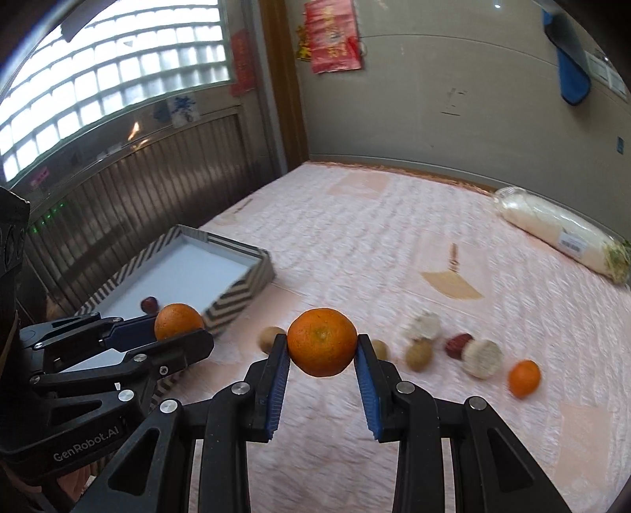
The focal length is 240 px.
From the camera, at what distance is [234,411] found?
6.5cm

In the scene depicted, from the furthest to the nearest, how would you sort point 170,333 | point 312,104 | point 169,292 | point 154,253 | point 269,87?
point 312,104
point 269,87
point 154,253
point 169,292
point 170,333

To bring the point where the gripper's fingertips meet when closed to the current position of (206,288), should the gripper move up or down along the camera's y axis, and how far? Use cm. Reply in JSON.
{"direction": "up", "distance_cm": 2.7}

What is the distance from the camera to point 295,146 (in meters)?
0.71

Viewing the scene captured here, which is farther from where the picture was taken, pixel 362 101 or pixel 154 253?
pixel 362 101

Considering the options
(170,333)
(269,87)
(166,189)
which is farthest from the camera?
(269,87)

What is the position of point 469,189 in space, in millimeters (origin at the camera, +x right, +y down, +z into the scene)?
(329, -195, 421)

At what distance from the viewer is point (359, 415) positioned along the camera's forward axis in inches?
6.21

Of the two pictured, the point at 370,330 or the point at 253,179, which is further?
the point at 253,179

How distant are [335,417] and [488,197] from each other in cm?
49.2

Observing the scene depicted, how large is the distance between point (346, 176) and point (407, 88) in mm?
329

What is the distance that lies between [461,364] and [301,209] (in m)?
0.34

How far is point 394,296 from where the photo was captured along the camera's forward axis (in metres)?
0.24

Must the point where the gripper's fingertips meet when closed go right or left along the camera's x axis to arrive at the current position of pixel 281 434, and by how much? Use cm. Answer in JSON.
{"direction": "left", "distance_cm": 2.7}

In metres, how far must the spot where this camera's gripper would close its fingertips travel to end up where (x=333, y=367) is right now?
0.02

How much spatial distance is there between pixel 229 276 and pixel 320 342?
0.714ft

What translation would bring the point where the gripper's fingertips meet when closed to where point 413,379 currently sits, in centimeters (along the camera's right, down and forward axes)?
(7.6, 4.2, 4.2)

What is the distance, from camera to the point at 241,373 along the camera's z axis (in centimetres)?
19.4

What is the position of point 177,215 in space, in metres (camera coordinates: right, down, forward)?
(-0.329, -0.154, 0.495)

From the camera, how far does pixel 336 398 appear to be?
17.0cm

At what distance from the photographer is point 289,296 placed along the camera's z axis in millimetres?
256

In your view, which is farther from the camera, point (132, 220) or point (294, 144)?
point (294, 144)

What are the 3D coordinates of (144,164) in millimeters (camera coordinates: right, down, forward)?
(-366, -245, 377)

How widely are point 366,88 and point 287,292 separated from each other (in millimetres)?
630

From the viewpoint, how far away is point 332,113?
623mm

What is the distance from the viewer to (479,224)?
1.051 ft

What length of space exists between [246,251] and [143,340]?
0.18m
